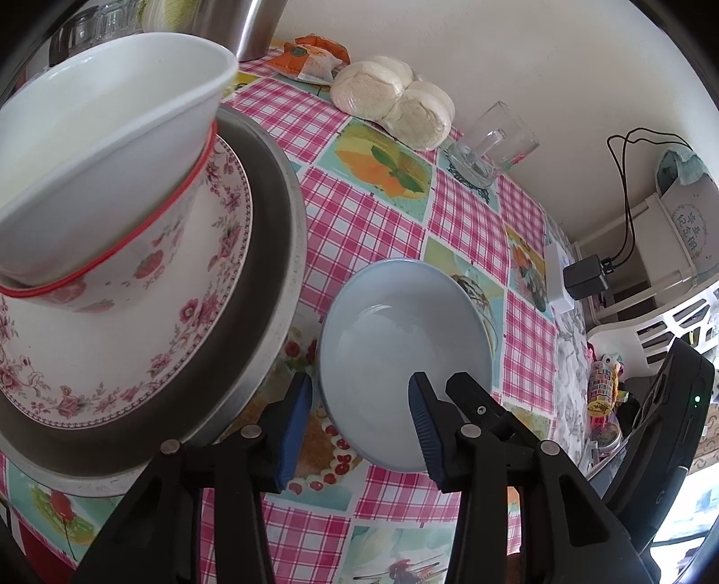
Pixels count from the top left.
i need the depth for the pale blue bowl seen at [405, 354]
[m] about 0.173 metres
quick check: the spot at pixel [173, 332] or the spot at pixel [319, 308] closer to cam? the spot at pixel [173, 332]
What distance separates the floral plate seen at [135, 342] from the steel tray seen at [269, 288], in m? about 0.071 metres
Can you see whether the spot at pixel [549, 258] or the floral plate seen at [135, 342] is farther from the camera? the spot at pixel [549, 258]
